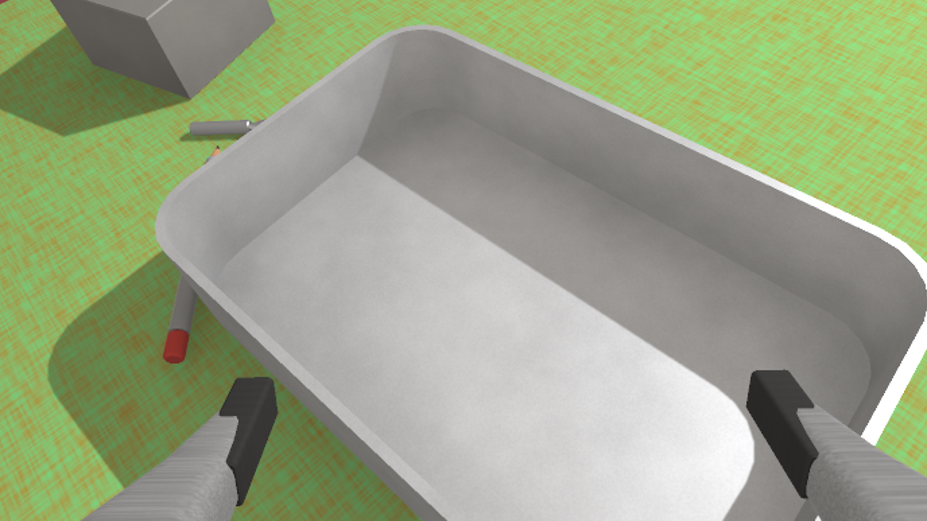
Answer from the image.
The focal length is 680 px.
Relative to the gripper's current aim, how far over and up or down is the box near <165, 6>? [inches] left 6 inches; up 3 inches
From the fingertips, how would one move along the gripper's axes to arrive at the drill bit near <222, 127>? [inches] left 5 inches; up 0 inches; forward 8 inches
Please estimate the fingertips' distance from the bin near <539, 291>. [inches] 5 inches
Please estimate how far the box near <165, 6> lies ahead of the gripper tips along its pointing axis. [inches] 9 inches
